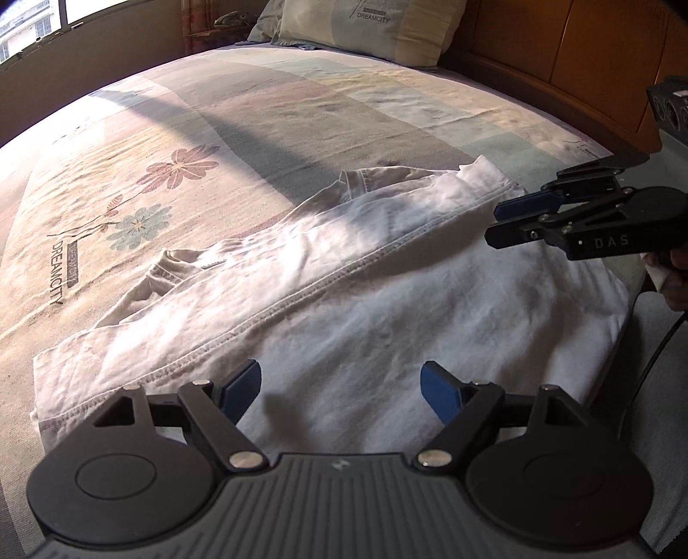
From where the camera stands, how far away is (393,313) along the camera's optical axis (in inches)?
7.75

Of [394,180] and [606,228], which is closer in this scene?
[606,228]

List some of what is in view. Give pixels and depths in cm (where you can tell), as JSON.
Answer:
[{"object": "white T-shirt", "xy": [344, 301], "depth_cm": 20.1}, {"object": "wooden headboard", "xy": [580, 64]}]

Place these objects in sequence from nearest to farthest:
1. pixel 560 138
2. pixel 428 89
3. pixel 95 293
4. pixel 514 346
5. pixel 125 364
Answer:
pixel 125 364 → pixel 514 346 → pixel 95 293 → pixel 560 138 → pixel 428 89

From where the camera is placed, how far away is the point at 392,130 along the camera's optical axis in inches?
15.15

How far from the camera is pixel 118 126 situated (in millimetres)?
436

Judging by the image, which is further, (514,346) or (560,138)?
(560,138)

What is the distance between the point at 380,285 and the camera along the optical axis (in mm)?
209

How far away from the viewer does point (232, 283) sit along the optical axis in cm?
20.8

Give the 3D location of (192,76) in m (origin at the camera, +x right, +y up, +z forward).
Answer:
(-0.396, 0.566, 0.645)

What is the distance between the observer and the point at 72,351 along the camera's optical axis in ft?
0.518

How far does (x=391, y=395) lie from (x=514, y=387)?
7.7cm

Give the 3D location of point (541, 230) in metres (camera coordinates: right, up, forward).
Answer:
(0.117, 0.035, 0.160)

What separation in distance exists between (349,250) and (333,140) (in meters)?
0.201

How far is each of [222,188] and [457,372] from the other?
10.59 inches

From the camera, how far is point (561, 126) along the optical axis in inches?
20.57

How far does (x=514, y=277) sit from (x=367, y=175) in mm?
159

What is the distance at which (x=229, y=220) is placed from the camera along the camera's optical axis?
0.867 ft
